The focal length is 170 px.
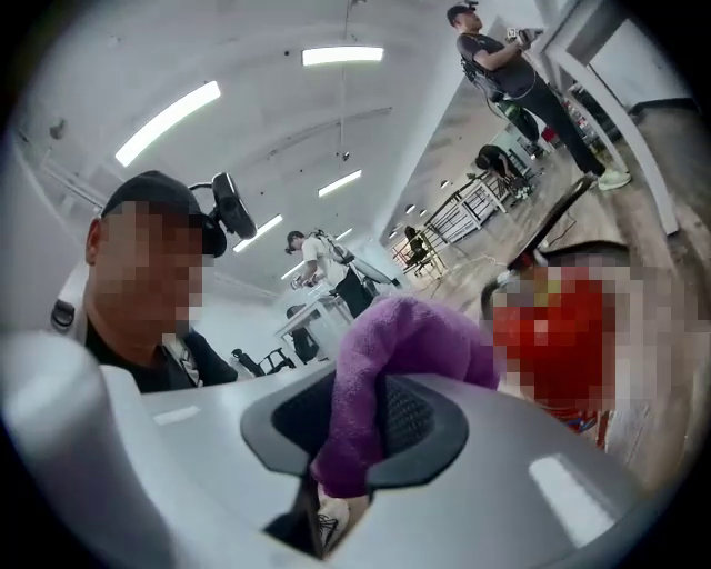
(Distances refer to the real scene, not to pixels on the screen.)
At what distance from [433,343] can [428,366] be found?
0.050 ft

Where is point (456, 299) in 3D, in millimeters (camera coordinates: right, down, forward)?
(768, 140, 1262)

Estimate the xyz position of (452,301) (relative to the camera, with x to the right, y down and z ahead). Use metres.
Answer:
(0.743, 0.159, 1.271)

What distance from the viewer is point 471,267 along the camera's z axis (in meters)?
1.624

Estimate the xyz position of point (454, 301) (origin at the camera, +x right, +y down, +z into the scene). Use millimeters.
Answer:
(744, 155, 1239)

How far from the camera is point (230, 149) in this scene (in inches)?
67.04

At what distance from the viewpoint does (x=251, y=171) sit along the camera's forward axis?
229.4 cm

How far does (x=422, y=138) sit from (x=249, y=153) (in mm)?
3249

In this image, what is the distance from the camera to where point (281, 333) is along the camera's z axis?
55.47 inches

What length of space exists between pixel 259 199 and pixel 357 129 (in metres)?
2.461

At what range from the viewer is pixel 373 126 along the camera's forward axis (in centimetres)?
283.8

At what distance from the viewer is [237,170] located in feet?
6.824

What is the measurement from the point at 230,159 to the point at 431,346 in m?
3.283

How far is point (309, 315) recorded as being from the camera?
1477 millimetres

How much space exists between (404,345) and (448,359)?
0.103 feet

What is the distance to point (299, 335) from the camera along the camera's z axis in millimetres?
2227

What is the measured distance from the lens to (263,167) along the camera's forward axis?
7.806ft
